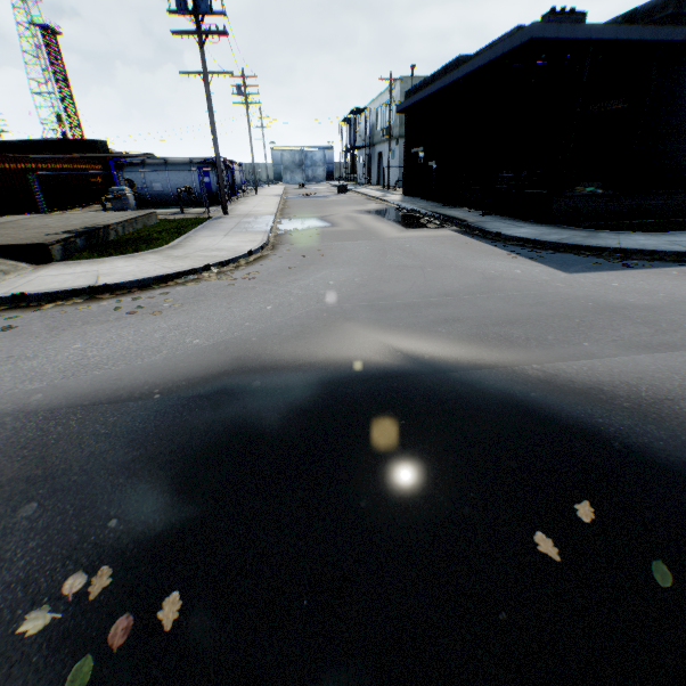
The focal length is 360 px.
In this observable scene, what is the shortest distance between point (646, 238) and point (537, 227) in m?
3.23

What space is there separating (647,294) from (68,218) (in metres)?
18.6

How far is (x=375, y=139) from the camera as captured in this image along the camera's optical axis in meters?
46.4

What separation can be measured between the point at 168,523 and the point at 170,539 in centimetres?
14

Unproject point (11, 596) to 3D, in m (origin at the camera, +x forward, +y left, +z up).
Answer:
(2.16, 1.92, -1.47)

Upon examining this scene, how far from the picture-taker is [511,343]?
16.3 feet

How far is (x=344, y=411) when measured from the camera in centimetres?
367

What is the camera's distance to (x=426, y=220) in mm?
16622

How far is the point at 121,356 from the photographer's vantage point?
16.1ft

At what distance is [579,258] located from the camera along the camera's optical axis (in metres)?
9.31

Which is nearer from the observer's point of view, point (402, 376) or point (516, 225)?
point (402, 376)

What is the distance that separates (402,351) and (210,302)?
12.9 feet

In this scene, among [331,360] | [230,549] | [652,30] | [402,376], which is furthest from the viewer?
[652,30]

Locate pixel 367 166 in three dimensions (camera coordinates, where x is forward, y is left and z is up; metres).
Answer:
(53.75, -3.66, 26.25)

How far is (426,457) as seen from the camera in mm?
3065

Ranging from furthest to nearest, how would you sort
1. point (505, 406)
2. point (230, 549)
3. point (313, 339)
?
point (313, 339)
point (505, 406)
point (230, 549)

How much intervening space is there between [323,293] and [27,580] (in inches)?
224

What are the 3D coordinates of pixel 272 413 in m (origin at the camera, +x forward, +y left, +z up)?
(3.68, 0.70, -0.70)

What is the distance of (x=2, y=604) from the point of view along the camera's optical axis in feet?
6.96

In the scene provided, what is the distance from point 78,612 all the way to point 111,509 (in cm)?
71

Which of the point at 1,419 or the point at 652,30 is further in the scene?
the point at 652,30

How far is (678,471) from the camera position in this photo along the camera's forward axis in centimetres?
285

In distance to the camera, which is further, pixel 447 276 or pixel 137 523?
pixel 447 276
